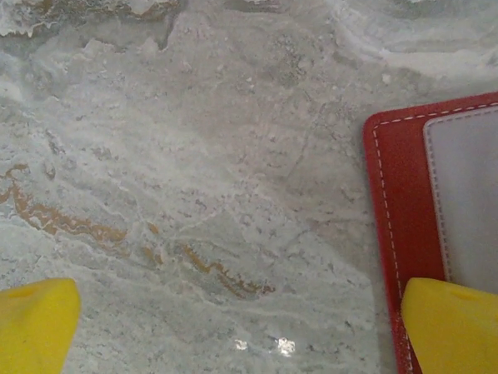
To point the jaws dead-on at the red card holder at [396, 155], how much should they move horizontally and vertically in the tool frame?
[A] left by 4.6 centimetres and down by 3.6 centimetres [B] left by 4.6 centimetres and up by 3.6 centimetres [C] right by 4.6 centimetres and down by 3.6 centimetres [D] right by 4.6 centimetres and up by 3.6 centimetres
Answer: D
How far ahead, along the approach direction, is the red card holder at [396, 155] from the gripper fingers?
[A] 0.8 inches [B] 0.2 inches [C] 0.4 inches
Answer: A
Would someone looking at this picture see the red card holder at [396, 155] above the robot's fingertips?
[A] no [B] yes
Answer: B
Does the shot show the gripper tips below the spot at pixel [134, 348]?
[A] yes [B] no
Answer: B
